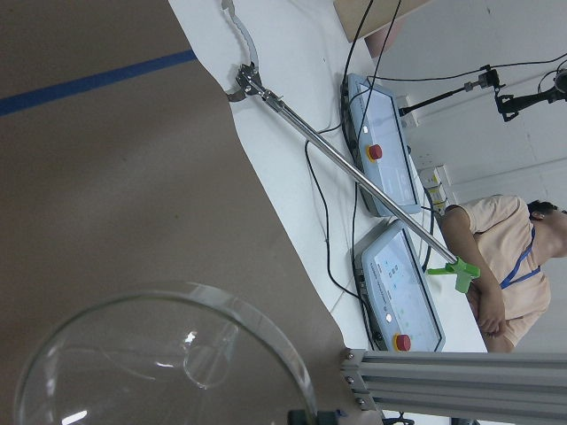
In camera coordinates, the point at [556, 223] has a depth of 158.8 centimetres.
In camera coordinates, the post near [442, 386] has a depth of 41.0 centimetres.
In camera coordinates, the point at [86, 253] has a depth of 28.1 centimetres.
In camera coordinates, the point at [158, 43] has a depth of 36.5 centimetres.
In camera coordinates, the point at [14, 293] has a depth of 24.4 centimetres.
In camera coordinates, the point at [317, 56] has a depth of 79.6 centimetres.
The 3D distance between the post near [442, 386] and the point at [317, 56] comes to 62.2 centimetres.
